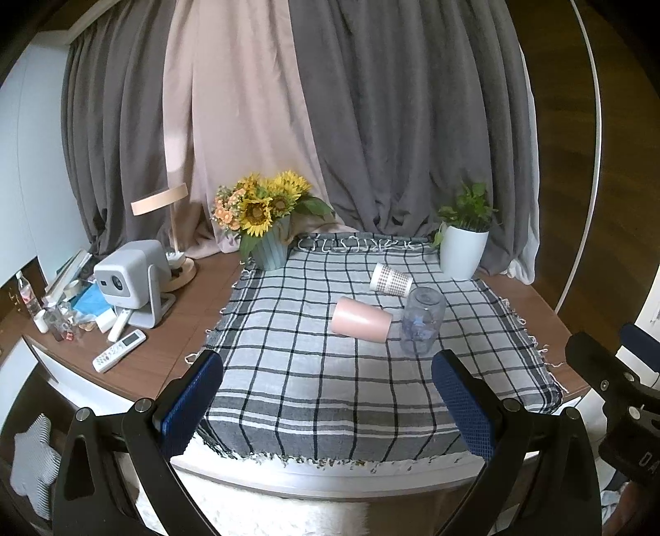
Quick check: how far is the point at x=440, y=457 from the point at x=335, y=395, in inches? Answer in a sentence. The point at x=440, y=457 and the point at x=335, y=395 are 10.1 in apart.
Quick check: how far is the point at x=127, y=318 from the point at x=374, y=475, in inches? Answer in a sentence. The point at x=127, y=318 and the point at x=374, y=475 are 28.0 in apart.
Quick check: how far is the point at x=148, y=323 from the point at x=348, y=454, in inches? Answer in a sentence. The point at x=148, y=323 and the point at x=348, y=454 are 21.1 in apart.
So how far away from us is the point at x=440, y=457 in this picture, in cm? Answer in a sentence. The distance between the lens and the point at x=440, y=457 is 36.4 cm.
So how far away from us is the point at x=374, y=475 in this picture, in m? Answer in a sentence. The distance between the lens and the point at x=374, y=475 is 0.423 m.
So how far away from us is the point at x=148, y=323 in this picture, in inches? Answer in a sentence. Seen from the camera, the point at x=148, y=323 lies at a depth of 20.0 in.
